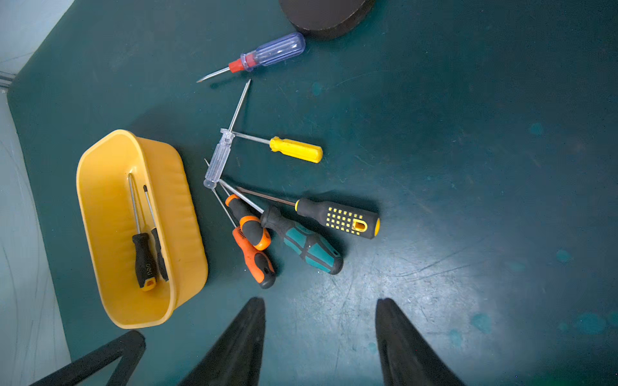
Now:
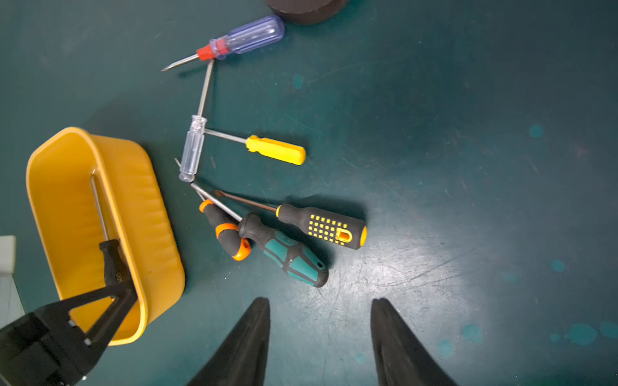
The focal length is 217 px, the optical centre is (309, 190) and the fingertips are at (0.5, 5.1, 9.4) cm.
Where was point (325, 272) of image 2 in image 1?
[340, 261]
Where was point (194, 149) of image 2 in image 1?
[222, 151]
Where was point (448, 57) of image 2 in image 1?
[453, 64]
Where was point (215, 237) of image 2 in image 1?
[238, 229]
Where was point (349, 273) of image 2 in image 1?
[362, 264]
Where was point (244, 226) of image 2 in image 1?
[266, 216]
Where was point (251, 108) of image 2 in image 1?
[274, 113]
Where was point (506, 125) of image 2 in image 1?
[508, 124]
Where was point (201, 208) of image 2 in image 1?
[226, 202]
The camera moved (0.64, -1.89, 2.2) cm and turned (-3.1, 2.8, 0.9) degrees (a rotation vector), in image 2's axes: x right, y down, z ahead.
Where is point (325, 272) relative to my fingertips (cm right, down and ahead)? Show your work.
Same point in image 1: (340, 261)
Lens distortion: small
With the camera's turn undone = (340, 261) rotated by (3.1, -2.8, -0.9) degrees = (330, 247)
Parallax in y = 247 − 272 = -25 px
Pixels from centre = 247 − 190 = 57 px
Depth = (focal length × move down − pixels from centre × move ahead) ÷ parallax = (217 × (-1.89) − 57 × 2.2) ÷ (-25) = (-410.13 − 125.4) ÷ (-25) = -535.53 ÷ (-25) = 21.4 cm
Right of the camera ≈ 1.6 cm
Down from the camera ≈ 7.6 cm
Offset = (right, down, depth) − fingertips = (1.6, 7.6, 21.4) − (0.5, 5.1, 9.4) = (1.1, 2.5, 12.0) cm
Would closing now pinch that exact spot? no
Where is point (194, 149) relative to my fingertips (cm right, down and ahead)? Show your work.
Same point in image 1: (222, 151)
Lens distortion: small
With the camera's turn undone = (222, 151) rotated by (3.1, -2.8, -0.9) degrees = (208, 139)
Parallax in x = 208 − 194 = 14 px
Pixels from centre = 208 − 309 = -101 px
Depth = (focal length × move right − pixels from centre × move ahead) ÷ parallax = (217 × 0.64 − (-101) × 2.2) ÷ 14 = (138.88 − (-222.2)) ÷ 14 = 361.08 ÷ 14 = 25.8 cm
Right of the camera ≈ -13.8 cm
Down from the camera ≈ -4.6 cm
Offset = (right, down, depth) − fingertips = (-13.8, -4.6, 25.8) − (0.5, 5.1, 9.4) = (-14.3, -9.7, 16.4) cm
Would closing now pinch that exact spot? no
